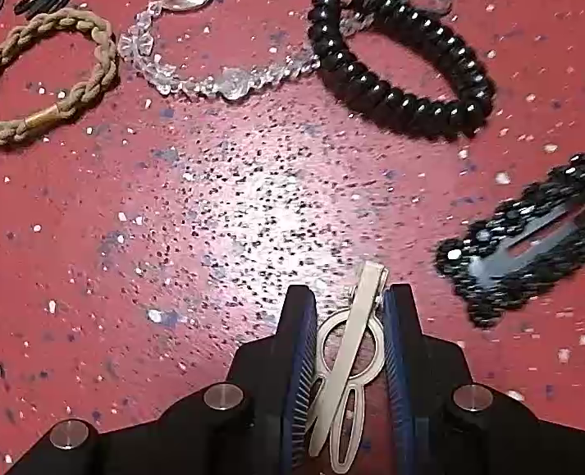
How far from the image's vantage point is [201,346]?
13.6cm

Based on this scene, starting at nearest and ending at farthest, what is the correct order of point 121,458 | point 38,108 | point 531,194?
point 121,458 → point 531,194 → point 38,108

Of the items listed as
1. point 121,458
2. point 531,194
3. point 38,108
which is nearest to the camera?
point 121,458

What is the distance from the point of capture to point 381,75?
153 millimetres

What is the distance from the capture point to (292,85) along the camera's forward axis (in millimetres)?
154

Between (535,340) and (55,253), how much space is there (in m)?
0.144

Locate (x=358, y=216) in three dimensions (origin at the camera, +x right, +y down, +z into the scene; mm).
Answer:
(19, -6, 143)

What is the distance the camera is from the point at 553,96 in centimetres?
15.1

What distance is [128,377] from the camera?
5.29 inches

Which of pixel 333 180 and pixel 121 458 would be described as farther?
pixel 333 180

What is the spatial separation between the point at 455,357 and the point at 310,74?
0.329 ft

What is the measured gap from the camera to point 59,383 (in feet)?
0.441

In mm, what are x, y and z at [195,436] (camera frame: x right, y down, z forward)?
(-16, 31, 75)

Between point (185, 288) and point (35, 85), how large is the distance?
9.2 centimetres

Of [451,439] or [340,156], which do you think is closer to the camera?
[451,439]

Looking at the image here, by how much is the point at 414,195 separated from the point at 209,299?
0.065 m

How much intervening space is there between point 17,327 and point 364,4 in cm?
15.0

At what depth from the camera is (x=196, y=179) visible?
0.147m

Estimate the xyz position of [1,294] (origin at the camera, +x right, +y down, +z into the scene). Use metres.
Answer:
(-0.092, 0.021, 0.141)

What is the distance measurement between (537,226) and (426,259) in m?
0.035

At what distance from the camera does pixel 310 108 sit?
0.498ft

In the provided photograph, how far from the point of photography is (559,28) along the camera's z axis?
157 millimetres

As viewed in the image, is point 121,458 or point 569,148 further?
point 569,148
